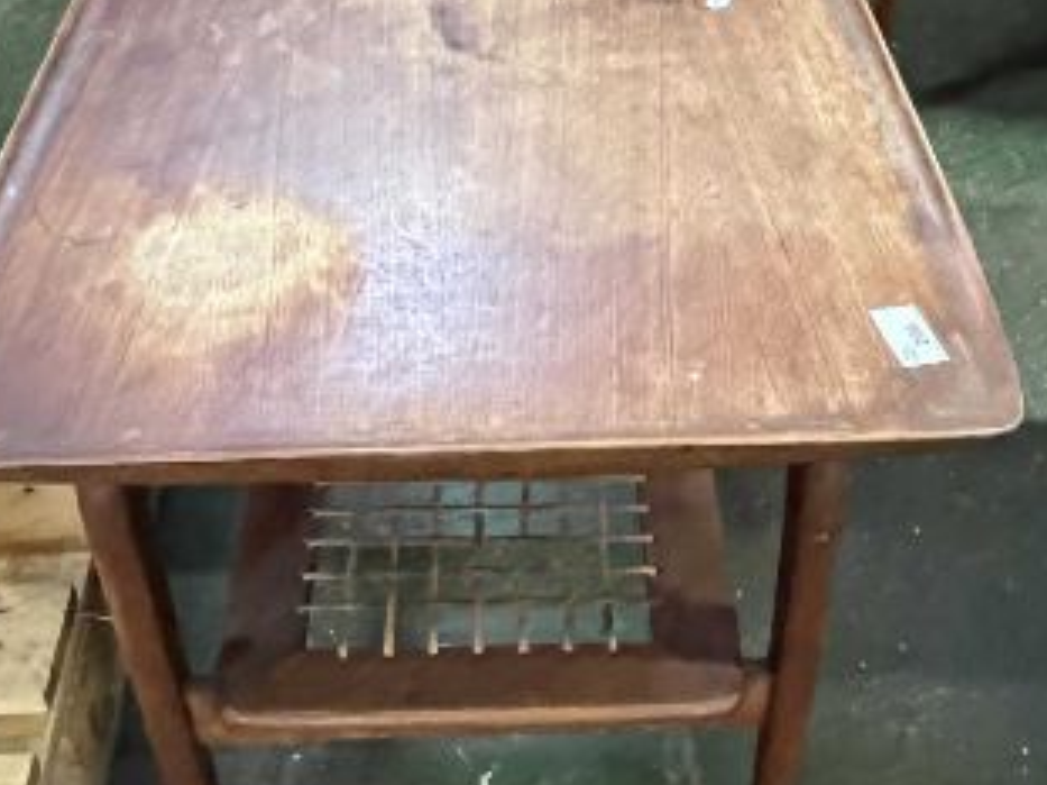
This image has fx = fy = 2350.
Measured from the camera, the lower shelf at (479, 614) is 137 centimetres away.
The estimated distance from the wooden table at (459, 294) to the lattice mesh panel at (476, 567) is 30 centimetres.
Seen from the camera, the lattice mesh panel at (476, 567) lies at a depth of 145 centimetres.
